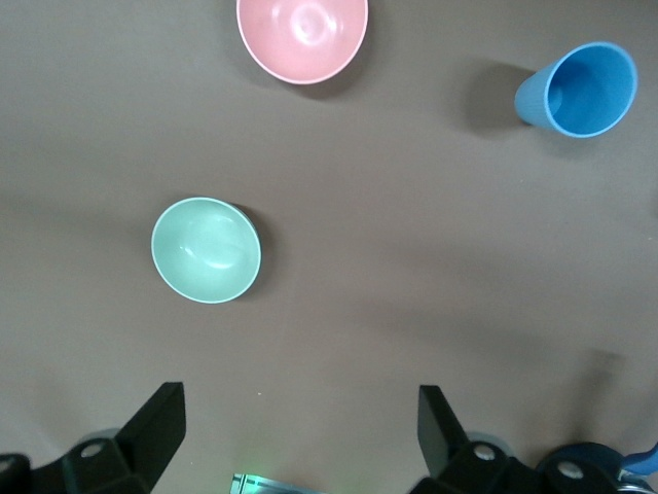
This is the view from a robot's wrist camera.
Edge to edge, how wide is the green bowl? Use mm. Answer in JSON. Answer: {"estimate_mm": 134}
